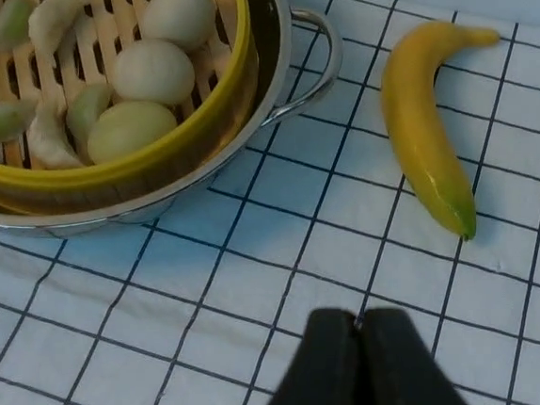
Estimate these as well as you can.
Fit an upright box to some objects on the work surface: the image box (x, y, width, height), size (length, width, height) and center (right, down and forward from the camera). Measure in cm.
- yellow banana: [381, 21, 119, 219], [17.0, 7.3, 3.2], [11.1, -5.7, 57.9] cm

